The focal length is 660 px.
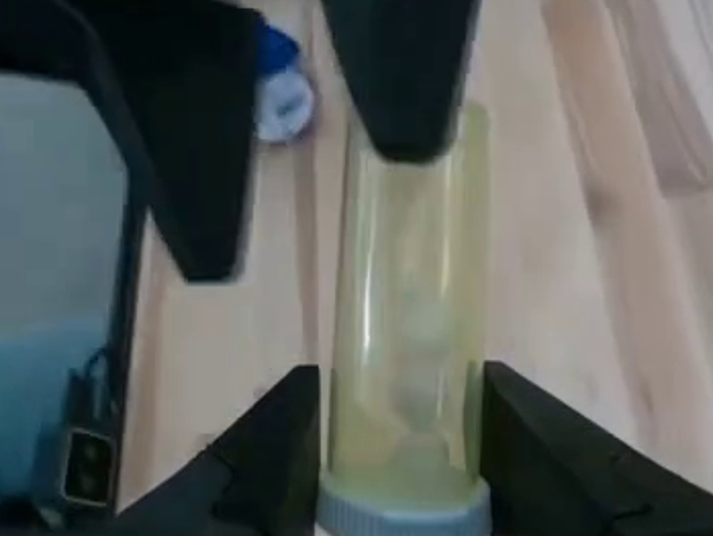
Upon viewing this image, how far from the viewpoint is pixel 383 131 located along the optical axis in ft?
0.270

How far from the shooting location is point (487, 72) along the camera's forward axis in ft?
1.599

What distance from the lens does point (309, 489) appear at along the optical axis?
0.300 feet

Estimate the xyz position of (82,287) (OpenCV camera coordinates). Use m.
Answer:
(-0.640, 0.046, 1.522)

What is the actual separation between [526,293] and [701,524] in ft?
1.175

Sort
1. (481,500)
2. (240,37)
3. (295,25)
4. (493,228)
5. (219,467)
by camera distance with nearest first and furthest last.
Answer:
1. (219,467)
2. (481,500)
3. (240,37)
4. (493,228)
5. (295,25)

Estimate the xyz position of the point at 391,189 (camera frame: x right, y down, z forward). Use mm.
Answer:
(5, -12, 99)

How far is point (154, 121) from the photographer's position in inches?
4.96

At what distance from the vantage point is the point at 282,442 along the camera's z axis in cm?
7.8

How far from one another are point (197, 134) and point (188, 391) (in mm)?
340

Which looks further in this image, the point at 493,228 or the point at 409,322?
the point at 493,228

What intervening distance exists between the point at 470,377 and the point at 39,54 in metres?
0.133

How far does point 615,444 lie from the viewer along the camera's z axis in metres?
0.078

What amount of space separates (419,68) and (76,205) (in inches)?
67.79

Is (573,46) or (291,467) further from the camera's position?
(573,46)

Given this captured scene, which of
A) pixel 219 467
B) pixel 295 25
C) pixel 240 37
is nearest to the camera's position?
pixel 219 467

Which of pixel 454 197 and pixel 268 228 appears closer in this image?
pixel 454 197

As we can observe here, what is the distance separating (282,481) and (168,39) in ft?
0.335

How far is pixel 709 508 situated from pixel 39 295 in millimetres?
1685

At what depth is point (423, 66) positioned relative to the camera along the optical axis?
3.31 inches

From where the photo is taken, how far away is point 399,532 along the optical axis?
8.5cm

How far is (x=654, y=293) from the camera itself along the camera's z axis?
387mm

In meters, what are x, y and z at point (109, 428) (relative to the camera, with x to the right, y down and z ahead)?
(-0.165, 0.107, 0.432)
